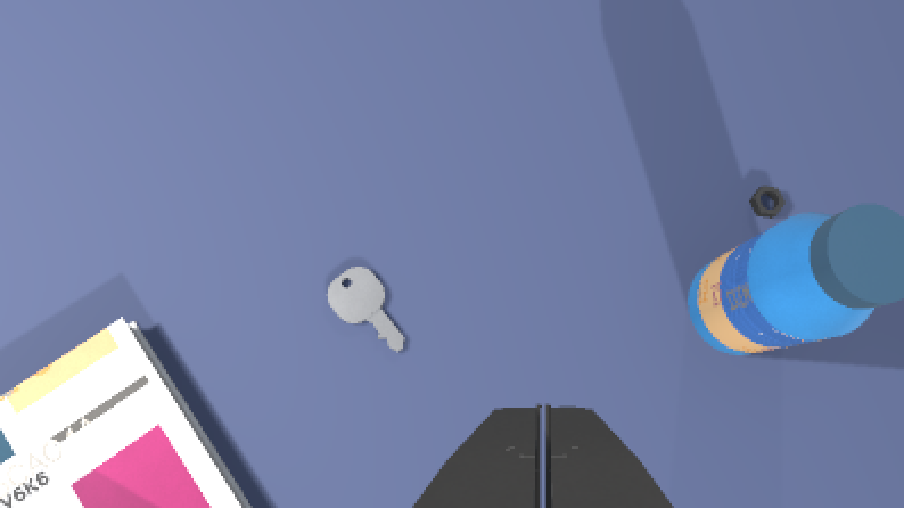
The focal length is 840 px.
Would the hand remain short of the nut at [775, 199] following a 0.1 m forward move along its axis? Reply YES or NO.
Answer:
YES
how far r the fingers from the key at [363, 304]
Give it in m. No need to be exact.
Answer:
0.24 m
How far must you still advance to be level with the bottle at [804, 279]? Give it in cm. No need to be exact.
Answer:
13 cm
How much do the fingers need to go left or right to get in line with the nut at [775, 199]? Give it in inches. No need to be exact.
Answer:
4 in right
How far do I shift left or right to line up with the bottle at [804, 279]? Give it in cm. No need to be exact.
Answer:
8 cm right
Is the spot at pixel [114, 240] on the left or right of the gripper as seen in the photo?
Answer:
left
